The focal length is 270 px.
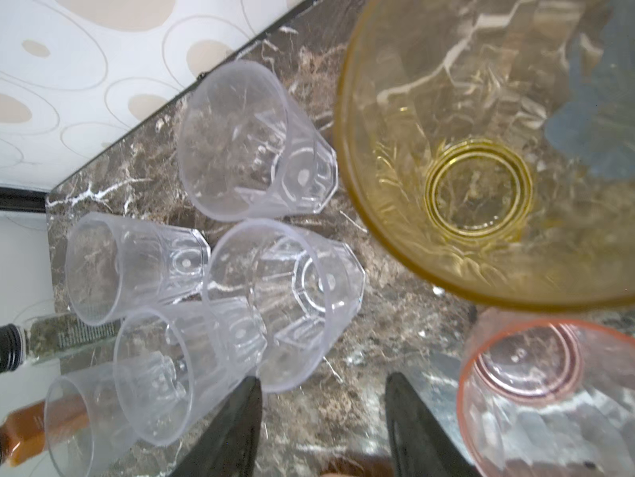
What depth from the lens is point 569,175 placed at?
0.152 m

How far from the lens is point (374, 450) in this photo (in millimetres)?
203

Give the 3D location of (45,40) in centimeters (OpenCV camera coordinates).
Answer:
(-25.2, -17.2, 25.3)

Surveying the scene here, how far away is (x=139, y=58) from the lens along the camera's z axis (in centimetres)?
28.8

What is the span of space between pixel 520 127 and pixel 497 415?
17.1 centimetres

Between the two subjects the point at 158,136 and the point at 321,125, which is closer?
the point at 321,125

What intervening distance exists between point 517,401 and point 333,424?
0.133 m

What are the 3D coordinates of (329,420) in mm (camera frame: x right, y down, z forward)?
(10, 140, 221)

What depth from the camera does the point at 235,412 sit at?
7.4 centimetres

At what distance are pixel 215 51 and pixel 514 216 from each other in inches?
12.75

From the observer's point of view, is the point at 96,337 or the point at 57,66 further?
the point at 96,337

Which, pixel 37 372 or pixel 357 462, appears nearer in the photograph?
pixel 357 462

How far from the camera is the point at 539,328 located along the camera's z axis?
0.158 m

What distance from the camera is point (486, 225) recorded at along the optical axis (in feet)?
0.558

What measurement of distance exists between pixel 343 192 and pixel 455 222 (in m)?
0.085

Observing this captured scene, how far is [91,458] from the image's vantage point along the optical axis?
22.7 cm

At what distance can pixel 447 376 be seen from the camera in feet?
0.595

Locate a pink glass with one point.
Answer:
(583, 396)

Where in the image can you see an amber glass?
(480,185)
